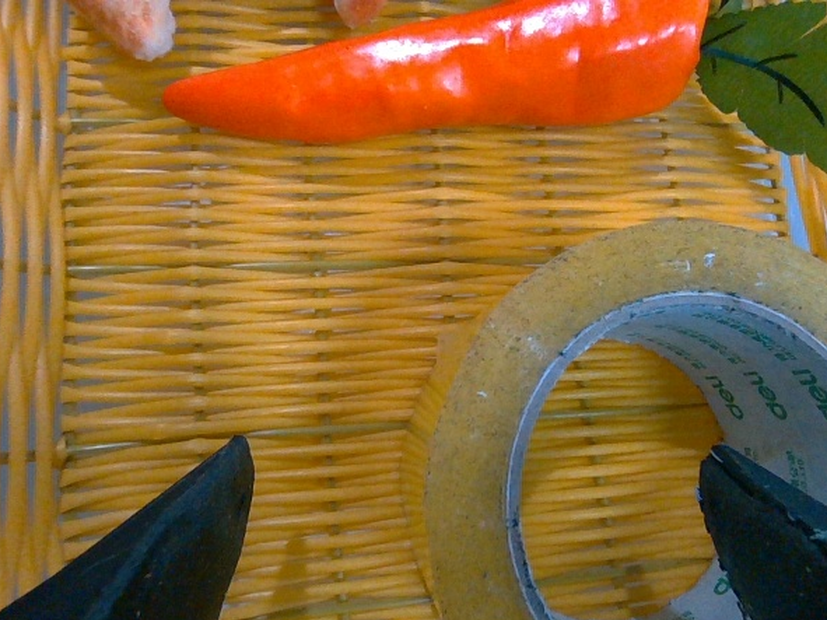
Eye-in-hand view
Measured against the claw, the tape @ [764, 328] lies right.
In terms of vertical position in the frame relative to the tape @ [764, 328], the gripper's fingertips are further down.
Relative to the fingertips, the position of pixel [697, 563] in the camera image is lower.
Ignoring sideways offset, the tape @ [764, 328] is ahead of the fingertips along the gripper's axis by 2.2cm.
